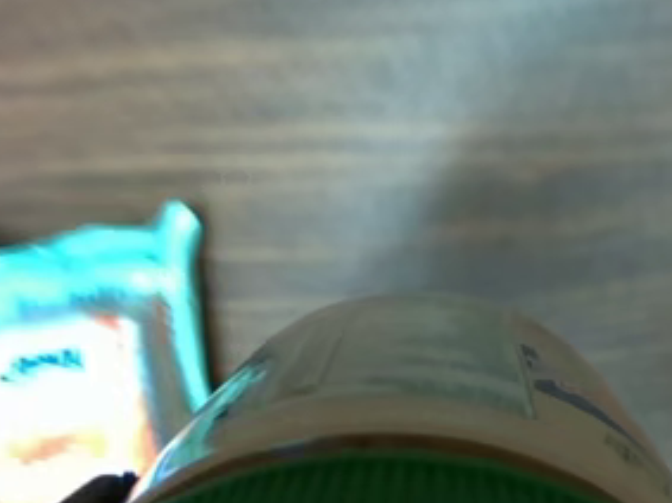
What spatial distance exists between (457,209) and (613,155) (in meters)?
0.050

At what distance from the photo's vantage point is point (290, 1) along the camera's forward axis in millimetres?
236

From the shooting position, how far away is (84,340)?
215mm

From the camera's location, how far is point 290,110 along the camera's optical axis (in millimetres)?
242

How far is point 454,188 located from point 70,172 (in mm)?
126

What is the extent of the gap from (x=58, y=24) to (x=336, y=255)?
115mm

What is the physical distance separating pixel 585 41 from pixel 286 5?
9.1cm

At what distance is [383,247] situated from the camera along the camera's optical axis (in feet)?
0.799

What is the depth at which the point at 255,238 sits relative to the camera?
0.826 ft

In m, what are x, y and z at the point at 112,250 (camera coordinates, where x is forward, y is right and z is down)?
(0.243, -0.067, -0.001)

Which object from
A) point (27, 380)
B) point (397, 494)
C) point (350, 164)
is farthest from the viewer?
point (350, 164)

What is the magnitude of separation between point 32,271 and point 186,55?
0.082 metres

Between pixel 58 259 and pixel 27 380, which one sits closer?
pixel 27 380

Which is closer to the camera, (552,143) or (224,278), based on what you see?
(552,143)

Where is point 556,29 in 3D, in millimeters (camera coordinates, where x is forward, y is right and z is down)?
(220, 65, -65)

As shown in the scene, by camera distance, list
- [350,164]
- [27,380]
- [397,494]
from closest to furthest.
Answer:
[397,494] < [27,380] < [350,164]

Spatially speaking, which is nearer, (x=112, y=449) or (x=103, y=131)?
(x=112, y=449)

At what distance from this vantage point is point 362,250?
24.5 cm

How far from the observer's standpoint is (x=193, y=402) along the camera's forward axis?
246 mm

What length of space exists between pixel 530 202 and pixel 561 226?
12 mm

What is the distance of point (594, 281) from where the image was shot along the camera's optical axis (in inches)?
9.09

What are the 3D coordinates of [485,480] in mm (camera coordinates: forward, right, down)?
(65, 13, 20)

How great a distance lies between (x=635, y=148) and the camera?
8.71 inches
